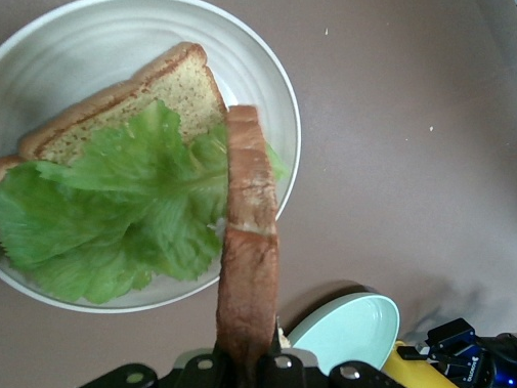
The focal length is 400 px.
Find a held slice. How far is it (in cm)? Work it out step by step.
Position in the image: (248, 270)
Edge pixels: (221, 262), (278, 266)
Apparent size = √((278 - 221)² + (266 - 262)²) = 57 px
Actual size ≈ 1.8 cm
Depth = focal length × actual size / apparent size = 400 × 1.8 / 57 = 12.6 cm
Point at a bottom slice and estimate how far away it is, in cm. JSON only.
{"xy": [135, 112], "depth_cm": 21.4}
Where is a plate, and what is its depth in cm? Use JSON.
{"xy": [263, 85], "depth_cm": 26.6}
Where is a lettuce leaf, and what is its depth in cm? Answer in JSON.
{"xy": [120, 205], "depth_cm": 21.4}
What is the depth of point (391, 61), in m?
0.34
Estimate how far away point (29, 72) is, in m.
0.20
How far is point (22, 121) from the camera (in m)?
0.20
